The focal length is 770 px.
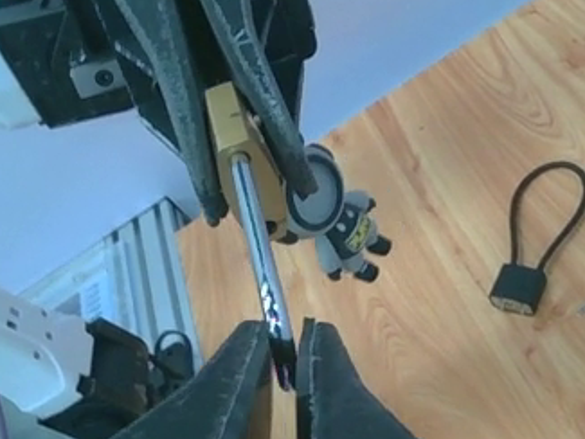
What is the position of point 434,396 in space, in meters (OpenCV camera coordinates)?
(0.106, 0.132, 0.569)

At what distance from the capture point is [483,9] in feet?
2.69

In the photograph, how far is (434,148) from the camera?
716 millimetres

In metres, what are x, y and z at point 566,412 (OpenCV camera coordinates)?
(0.184, 0.130, 0.511)

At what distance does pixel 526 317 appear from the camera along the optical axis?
569 millimetres

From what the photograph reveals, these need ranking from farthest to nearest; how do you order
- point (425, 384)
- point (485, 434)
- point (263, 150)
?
1. point (425, 384)
2. point (485, 434)
3. point (263, 150)

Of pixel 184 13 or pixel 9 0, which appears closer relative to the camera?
pixel 184 13

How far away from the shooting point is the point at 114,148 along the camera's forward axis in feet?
2.73

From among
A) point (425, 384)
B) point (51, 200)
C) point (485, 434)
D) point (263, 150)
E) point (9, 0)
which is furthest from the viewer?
point (51, 200)

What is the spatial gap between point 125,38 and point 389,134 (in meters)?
0.56

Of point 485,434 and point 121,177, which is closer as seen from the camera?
point 485,434

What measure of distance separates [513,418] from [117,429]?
0.29m

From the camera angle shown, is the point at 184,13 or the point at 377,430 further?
the point at 184,13

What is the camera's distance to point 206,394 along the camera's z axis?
10.5cm

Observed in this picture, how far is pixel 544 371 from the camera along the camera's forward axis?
53.6 cm

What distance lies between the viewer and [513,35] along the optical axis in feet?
2.46

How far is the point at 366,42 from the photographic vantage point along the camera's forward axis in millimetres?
812

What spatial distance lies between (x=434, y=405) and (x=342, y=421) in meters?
0.50

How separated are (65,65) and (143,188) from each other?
0.56 metres

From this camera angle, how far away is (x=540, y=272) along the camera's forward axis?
569 millimetres

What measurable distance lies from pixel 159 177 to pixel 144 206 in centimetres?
4.2

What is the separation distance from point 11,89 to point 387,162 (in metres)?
0.45

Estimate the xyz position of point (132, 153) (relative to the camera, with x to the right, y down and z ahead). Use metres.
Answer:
(-0.172, -0.070, 0.842)
